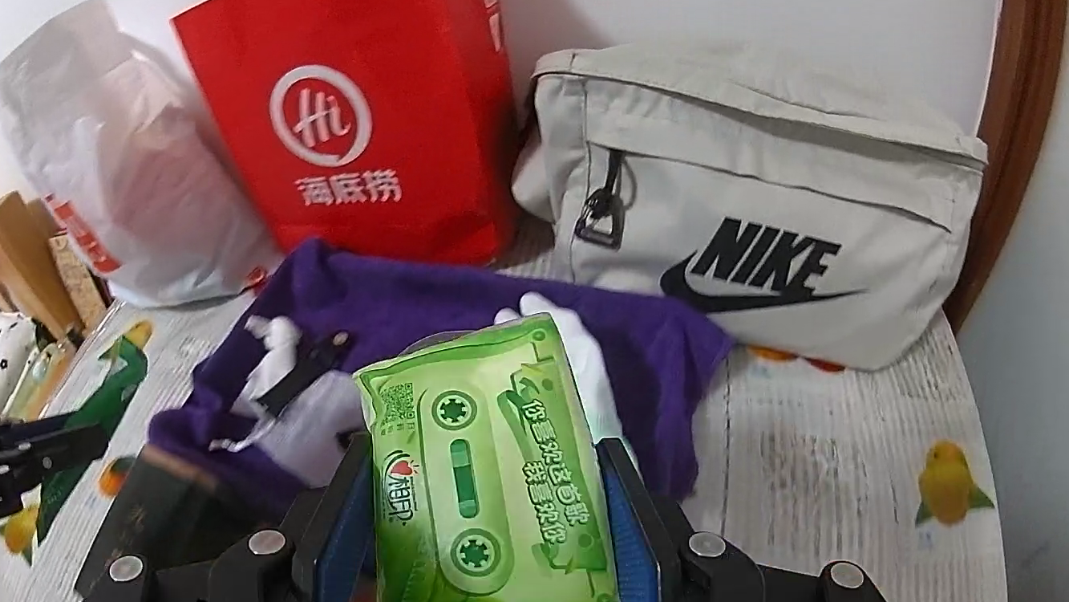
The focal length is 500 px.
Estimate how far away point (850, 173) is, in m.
0.234
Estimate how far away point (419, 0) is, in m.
0.254
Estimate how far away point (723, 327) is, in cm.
30.3
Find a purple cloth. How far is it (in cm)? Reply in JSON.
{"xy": [662, 350], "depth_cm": 29.7}
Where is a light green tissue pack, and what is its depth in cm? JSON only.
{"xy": [492, 534], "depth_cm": 9.1}
